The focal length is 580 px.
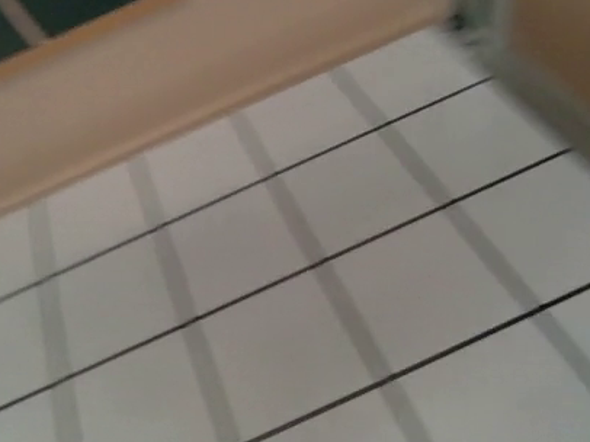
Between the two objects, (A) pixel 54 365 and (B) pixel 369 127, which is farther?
(B) pixel 369 127

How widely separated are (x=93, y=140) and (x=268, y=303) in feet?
0.84

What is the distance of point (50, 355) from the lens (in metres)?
0.40

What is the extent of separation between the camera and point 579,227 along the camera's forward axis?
1.252 ft

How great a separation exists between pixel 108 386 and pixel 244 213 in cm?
16.5

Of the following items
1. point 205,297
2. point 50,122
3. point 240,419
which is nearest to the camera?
point 240,419

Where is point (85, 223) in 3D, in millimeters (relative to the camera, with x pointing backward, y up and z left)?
(-482, -2, 179)

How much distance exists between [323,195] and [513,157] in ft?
0.46

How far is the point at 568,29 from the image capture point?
1.602 ft

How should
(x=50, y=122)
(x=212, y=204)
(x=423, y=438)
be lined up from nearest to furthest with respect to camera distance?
1. (x=423, y=438)
2. (x=212, y=204)
3. (x=50, y=122)

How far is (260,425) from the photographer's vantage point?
33.4 centimetres

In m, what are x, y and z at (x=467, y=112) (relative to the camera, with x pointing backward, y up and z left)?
(-0.472, 0.085, -0.136)

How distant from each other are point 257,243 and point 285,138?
0.11 metres

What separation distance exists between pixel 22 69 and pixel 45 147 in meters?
0.08

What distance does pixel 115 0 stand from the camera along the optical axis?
0.47 metres

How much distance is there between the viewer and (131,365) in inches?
14.93

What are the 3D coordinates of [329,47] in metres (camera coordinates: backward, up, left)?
(-0.566, 0.164, -0.032)

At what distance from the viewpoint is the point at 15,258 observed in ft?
1.55

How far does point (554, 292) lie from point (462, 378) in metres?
0.08

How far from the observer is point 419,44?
0.54 m

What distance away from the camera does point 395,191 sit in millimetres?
433

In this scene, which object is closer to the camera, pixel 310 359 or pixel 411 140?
pixel 310 359
